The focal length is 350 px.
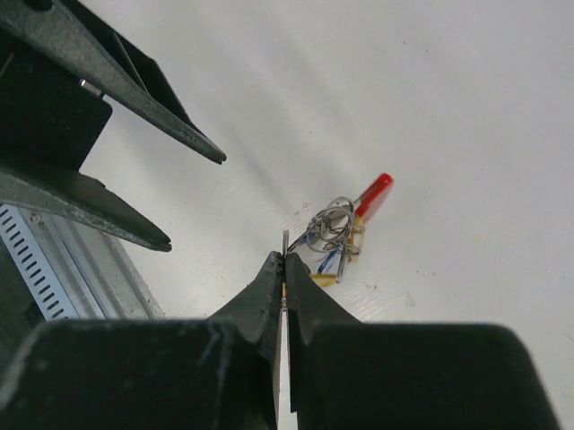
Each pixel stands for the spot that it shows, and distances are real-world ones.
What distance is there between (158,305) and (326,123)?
0.282 meters

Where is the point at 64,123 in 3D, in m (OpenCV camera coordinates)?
(-0.108, -0.045, 0.166)

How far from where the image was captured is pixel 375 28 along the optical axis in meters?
0.394

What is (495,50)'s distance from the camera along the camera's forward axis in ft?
1.238

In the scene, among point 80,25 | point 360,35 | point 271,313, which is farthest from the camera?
point 360,35

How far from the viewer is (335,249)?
0.371 m

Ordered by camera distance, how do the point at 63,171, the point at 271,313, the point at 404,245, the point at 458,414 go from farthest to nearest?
the point at 404,245 → the point at 63,171 → the point at 271,313 → the point at 458,414

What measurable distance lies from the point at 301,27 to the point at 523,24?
0.242 metres

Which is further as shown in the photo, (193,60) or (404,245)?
(193,60)

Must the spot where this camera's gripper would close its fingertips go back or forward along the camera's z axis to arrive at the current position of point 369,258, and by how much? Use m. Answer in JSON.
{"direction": "forward", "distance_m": 0.224}

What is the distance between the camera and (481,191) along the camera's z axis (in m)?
0.367

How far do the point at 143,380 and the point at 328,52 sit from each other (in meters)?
0.423

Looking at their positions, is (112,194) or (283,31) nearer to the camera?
(112,194)

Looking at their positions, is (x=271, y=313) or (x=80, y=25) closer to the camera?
(x=271, y=313)

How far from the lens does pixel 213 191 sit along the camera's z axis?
398 millimetres

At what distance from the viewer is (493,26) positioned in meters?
0.380

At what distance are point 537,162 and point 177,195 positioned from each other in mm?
394

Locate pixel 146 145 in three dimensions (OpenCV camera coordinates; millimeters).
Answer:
(-168, -85, 411)

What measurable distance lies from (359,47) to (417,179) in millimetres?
164

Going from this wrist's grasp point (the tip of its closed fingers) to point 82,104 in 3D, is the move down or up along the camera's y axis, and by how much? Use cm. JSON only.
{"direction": "up", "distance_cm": 7.3}

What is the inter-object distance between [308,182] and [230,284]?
0.142 meters

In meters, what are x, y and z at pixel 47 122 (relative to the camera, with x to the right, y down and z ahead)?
(-0.112, -0.044, 0.160)

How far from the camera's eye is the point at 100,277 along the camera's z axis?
40.7cm

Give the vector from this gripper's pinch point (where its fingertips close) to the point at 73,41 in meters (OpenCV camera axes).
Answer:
(-0.075, -0.080, -0.027)

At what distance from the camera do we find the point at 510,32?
14.85 inches

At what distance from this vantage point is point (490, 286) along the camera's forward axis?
0.358 metres

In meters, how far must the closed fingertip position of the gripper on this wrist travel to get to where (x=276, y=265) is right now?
0.027
